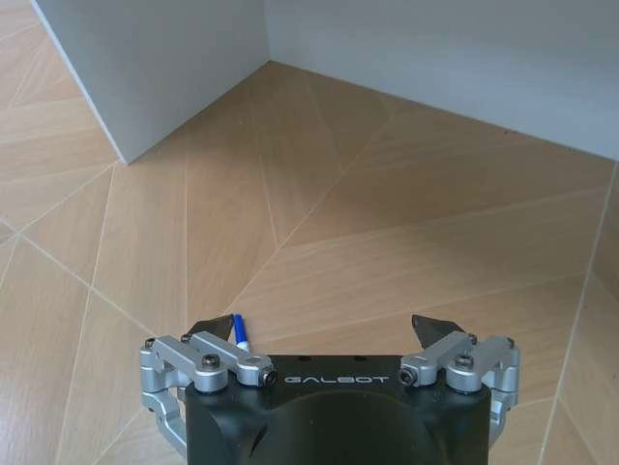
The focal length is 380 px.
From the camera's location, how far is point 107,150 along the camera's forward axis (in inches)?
30.75

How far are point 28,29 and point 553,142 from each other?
1.505 meters

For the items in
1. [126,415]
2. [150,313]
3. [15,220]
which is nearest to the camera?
[126,415]

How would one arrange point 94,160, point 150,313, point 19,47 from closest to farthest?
1. point 150,313
2. point 94,160
3. point 19,47

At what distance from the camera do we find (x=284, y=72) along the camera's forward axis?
36.27 inches

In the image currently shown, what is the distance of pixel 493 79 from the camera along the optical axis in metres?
0.683

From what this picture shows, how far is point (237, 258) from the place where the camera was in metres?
0.591

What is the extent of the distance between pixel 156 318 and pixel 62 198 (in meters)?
0.350

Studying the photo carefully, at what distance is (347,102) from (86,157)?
563 millimetres

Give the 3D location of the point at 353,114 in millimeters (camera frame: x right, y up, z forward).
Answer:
(105, 256, 798)

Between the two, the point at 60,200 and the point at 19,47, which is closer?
the point at 60,200

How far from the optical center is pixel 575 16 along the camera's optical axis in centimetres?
55.4

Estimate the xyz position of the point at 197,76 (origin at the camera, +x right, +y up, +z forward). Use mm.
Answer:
(-225, 338, 796)

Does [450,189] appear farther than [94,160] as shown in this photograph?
No

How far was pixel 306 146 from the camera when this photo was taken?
746 millimetres

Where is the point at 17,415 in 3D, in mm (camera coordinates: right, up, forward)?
(-355, -223, 465)

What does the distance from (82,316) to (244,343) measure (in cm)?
25.3

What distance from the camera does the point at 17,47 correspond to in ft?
3.661

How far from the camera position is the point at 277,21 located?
0.869 metres

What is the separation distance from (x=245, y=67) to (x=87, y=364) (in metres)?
0.715

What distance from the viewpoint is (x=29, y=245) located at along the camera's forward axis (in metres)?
0.635

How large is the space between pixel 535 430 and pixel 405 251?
27.2 centimetres

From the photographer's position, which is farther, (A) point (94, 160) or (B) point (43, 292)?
(A) point (94, 160)
